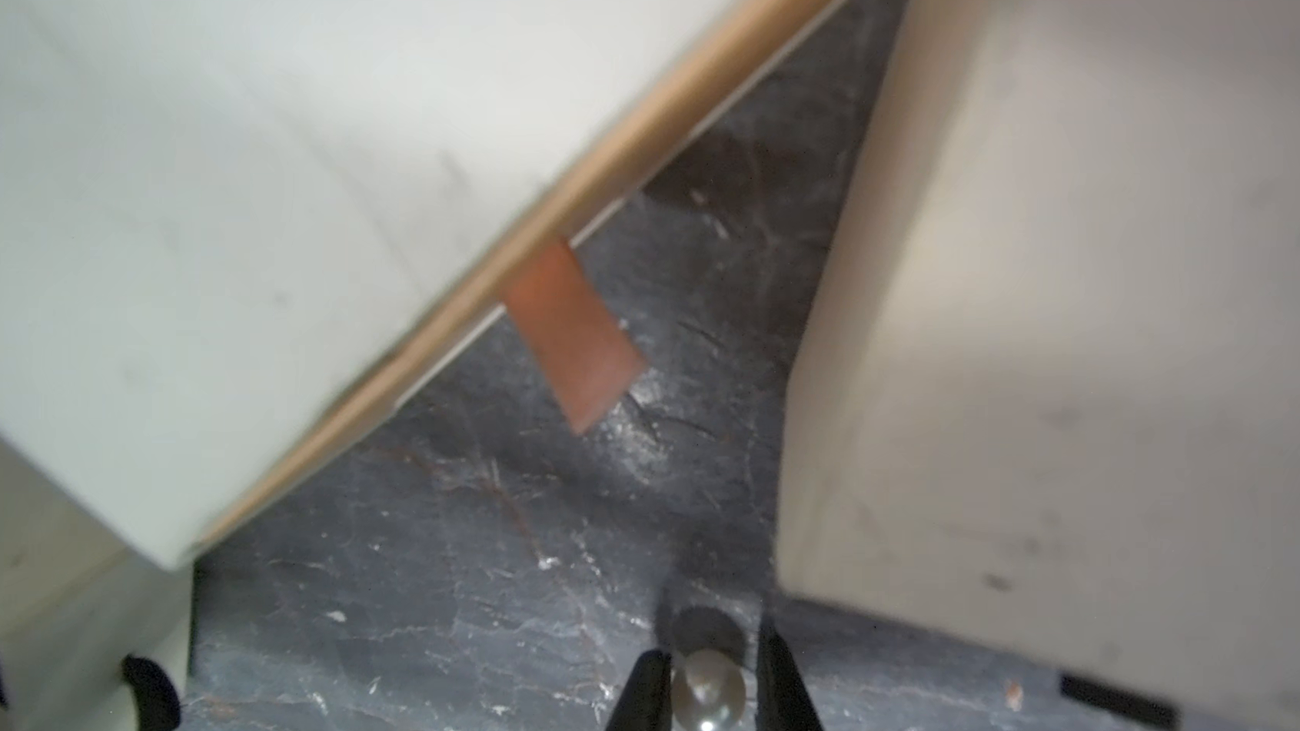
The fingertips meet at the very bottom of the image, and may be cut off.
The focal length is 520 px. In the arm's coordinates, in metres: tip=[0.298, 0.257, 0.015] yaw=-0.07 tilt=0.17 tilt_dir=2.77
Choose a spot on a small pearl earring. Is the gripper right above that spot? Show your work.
Small pearl earring: at (707, 695)
Spot straight below the gripper: (708, 693)
Gap right in the picture ~ 0.000 m
Gap up in the picture ~ 0.001 m
Picture right, in the arm's axes = (cos(yaw), sin(yaw)) = (cos(-0.07), sin(-0.07)) = (0.998, -0.070)
Picture up, in the arm's axes = (-sin(yaw), cos(yaw)) = (0.070, 0.998)
Move = gap right * picture right + gap up * picture up = 0.000 * (0.998, -0.070) + 0.001 * (0.070, 0.998) = (0.000, 0.001) m
Goal = tip + move = (0.298, 0.257) + (0.000, 0.001) = (0.298, 0.258) m
Length of the move = sqrt(0.000**2 + 0.001**2) = 0.001 m
Lined up (within 0.02 m)? 0.001 < 0.02, so yes
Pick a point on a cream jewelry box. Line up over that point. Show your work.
Cream jewelry box: at (218, 191)
Spot straight below the gripper: (708, 693)
Gap right in the picture ~ -0.032 m
Gap up in the picture ~ 0.082 m
Picture right, in the arm's axes = (cos(yaw), sin(yaw)) = (cos(-0.07), sin(-0.07)) = (0.998, -0.070)
Picture up, in the arm's axes = (-sin(yaw), cos(yaw)) = (0.070, 0.998)
Move = gap right * picture right + gap up * picture up = -0.032 * (0.998, -0.070) + 0.082 * (0.070, 0.998) = (-0.026, 0.084) m
Goal = tip + move = (0.298, 0.257) + (-0.026, 0.084) = (0.272, 0.341) m
Length of the move = sqrt((-0.026)**2 + 0.084**2) = 0.088 m
Lined up to begin with (within 0.02 m)? 0.088 >= 0.02, so no
